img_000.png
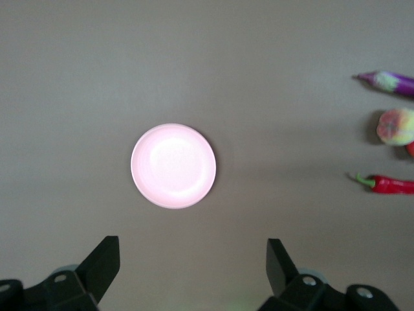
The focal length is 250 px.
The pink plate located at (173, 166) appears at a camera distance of 59.9 centimetres.
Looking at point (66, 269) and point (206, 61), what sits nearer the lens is point (66, 269).
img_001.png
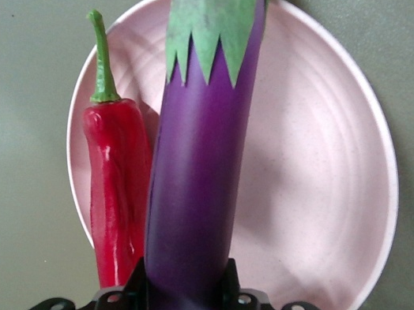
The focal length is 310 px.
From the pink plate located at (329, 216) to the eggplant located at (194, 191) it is 7.4 centimetres.
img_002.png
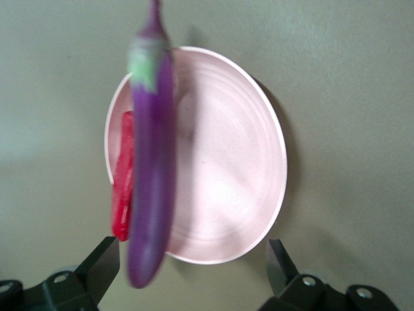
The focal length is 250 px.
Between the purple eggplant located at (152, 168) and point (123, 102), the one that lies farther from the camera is point (123, 102).
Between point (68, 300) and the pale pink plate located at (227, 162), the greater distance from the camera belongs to the pale pink plate located at (227, 162).
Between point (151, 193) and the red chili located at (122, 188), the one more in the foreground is point (151, 193).
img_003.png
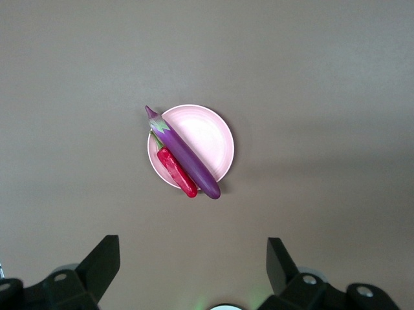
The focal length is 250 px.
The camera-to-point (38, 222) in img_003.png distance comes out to 68.0 centimetres.
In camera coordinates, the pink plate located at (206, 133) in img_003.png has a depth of 57.9 centimetres.
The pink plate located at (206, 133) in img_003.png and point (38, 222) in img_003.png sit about 52.5 centimetres from each other.
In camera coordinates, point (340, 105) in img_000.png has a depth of 56.5 centimetres.
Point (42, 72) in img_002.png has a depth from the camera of 35.5 centimetres.
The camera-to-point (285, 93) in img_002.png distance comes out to 19.7 centimetres.
